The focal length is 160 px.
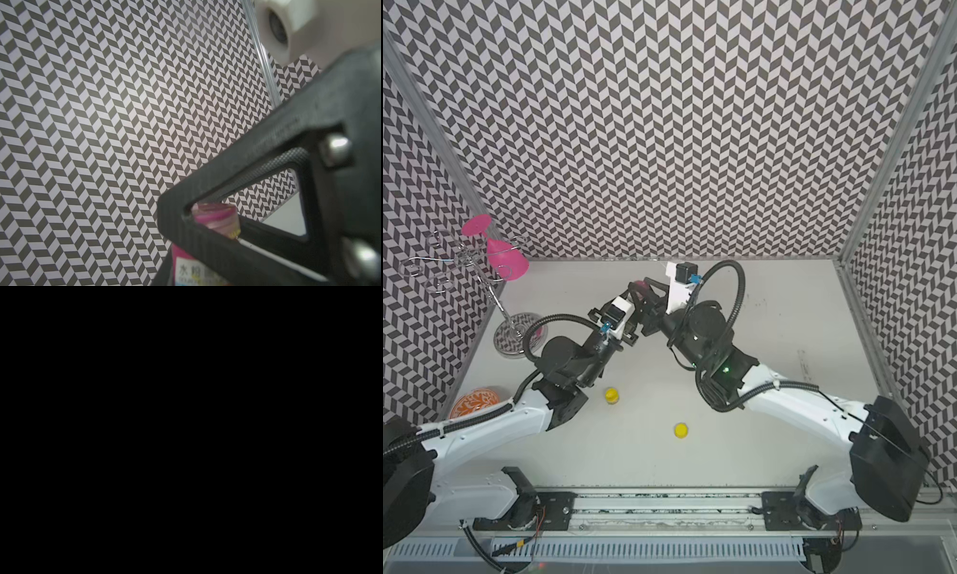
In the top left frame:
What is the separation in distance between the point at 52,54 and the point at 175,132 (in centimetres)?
35.5

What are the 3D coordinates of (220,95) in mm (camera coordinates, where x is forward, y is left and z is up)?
(606, -115, 166)

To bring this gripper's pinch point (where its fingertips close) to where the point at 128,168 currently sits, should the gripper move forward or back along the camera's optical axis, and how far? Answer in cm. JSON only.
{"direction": "forward", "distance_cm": 38.0}

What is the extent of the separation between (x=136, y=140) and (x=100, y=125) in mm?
102

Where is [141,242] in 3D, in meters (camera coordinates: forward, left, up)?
(0.466, 0.146, -0.279)

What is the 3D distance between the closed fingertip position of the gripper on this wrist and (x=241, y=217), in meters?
0.031

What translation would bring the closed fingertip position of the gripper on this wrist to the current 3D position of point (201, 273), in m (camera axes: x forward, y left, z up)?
(-0.028, 0.001, 0.005)

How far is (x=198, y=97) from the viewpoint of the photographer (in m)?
0.574

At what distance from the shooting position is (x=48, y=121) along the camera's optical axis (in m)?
0.413

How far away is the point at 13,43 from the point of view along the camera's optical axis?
1.324 ft

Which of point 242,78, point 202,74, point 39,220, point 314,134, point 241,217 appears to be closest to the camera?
point 314,134

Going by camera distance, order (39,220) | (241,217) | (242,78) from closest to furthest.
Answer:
(241,217)
(39,220)
(242,78)

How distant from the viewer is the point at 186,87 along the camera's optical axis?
0.559 meters

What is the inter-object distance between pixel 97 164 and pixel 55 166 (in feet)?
0.294

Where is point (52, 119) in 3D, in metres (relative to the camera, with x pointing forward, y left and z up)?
(0.416, 0.341, 0.051)

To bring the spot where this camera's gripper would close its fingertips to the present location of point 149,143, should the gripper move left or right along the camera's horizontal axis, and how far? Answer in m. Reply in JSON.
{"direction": "left", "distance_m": 0.130}

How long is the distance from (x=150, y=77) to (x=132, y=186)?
1.039 feet

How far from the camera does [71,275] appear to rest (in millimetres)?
403

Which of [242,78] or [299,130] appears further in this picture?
[242,78]

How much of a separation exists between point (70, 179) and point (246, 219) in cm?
47.2

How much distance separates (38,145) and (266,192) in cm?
74.4

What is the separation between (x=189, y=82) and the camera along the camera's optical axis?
565 mm

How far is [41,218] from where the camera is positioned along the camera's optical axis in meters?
0.394

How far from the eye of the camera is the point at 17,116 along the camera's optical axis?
1.290 ft

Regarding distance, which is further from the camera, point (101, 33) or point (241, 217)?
point (101, 33)

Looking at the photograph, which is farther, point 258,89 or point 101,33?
point 258,89

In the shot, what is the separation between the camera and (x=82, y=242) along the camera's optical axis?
1.369ft
